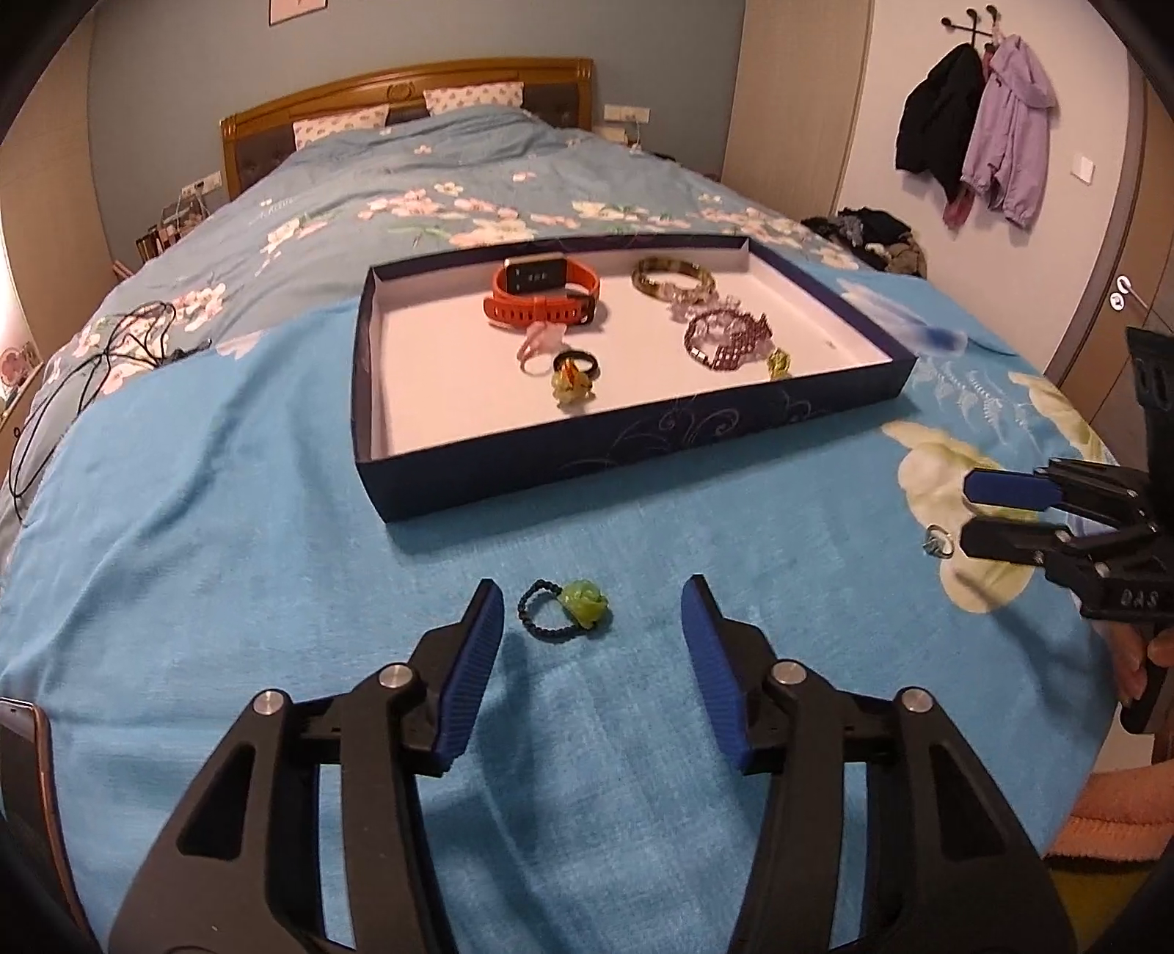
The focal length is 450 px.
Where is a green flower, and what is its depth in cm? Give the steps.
Location: (580, 597)
Edges: (568, 583), (599, 618)
Apparent size = √((599 − 568)² + (618 − 583)²) = 47 px
Real size ≈ 1.4 cm
Depth = focal length × real size ÷ apparent size = 450 × 1.4 ÷ 47 = 13.4 cm
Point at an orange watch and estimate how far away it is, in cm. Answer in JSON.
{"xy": [515, 303], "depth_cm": 23.4}
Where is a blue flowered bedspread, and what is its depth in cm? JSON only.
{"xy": [596, 746], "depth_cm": 10.9}
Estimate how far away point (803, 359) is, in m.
0.25
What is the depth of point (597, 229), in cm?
60.9
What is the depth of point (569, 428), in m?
0.15
